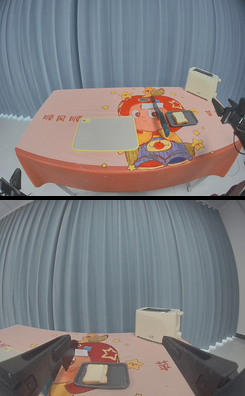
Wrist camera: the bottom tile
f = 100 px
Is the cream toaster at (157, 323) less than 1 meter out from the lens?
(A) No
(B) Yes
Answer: B
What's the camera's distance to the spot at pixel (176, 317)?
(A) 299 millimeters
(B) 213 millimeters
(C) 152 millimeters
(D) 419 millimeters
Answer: D
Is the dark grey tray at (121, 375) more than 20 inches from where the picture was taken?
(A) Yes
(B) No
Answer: B
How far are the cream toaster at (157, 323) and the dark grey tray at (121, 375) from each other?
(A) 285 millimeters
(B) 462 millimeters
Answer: A
